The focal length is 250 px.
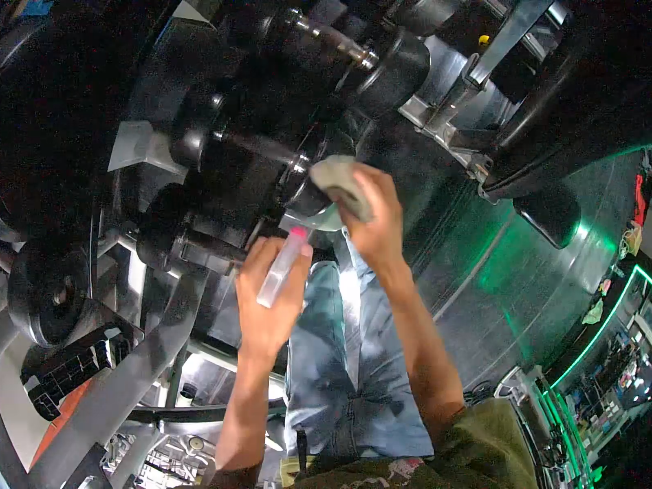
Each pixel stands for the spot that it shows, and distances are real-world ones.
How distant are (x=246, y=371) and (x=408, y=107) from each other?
2.980ft

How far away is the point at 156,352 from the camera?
581mm

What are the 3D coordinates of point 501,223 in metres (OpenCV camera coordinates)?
(0.884, -0.110, 1.028)

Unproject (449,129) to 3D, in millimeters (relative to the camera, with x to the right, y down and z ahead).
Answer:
(475, -430, 791)

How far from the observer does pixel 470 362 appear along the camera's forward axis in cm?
142.0

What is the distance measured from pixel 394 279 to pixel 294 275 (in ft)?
0.459

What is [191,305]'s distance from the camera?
837 mm

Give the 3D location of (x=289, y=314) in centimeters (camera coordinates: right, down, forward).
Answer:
(-3.5, 6.7, 23.4)

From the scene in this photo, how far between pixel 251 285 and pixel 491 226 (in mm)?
1202

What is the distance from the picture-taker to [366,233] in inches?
11.89

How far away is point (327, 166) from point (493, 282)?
52.96 inches

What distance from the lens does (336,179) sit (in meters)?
0.285

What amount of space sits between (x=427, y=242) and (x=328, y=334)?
2.073 feet

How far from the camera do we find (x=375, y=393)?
16.44 inches

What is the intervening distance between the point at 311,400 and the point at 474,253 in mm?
1034

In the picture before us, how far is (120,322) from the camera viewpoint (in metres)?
0.860

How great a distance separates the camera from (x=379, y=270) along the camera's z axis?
12.30 inches

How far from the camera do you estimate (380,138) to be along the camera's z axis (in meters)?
0.883
